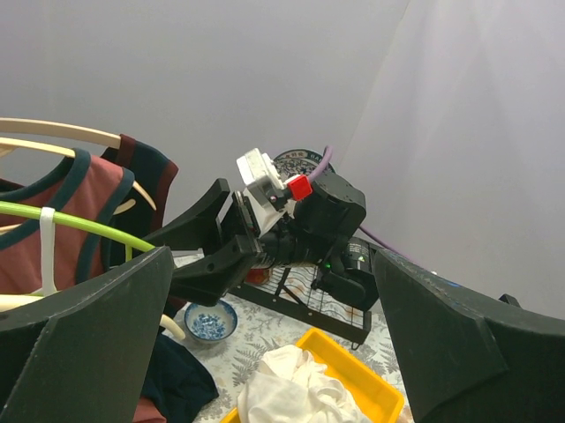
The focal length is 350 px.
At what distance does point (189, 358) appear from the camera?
0.712 meters

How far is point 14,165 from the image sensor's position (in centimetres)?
65.7

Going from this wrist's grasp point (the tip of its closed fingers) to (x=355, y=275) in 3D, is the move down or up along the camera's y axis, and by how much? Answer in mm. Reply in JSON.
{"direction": "down", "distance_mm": 50}

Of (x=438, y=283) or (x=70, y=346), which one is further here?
(x=438, y=283)

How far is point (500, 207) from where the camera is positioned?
767 mm

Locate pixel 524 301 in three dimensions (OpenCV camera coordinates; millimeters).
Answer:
(545, 191, 748)

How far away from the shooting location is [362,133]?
1.079 meters

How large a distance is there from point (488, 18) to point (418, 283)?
2.899 feet

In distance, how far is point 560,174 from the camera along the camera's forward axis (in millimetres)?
670

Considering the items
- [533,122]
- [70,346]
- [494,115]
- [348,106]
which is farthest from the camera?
[348,106]

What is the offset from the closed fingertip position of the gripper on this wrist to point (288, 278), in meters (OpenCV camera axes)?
(0.039, 0.170, 0.868)

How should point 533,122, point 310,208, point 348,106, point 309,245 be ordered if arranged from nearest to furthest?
point 310,208
point 309,245
point 533,122
point 348,106

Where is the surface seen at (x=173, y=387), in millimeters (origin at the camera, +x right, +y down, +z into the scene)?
(-188, 319, 633)

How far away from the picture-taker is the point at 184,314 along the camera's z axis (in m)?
0.762

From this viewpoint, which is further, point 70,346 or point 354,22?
point 354,22

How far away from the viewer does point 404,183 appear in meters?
0.973

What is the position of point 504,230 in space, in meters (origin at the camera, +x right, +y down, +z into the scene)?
(0.512, 0.035, 0.767)

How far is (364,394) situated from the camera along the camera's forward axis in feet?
2.522

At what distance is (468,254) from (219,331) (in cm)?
62.9

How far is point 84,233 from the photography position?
0.411 metres

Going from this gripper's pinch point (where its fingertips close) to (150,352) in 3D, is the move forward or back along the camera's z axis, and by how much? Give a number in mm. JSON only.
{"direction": "back", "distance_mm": 23}

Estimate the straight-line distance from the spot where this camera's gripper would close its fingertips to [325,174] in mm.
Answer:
234

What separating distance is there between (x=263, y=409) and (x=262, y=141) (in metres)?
0.644

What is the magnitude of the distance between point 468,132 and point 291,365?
2.161 feet

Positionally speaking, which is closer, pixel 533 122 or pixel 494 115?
pixel 533 122

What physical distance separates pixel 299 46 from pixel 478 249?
652 mm

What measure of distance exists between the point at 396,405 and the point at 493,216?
47.0 centimetres
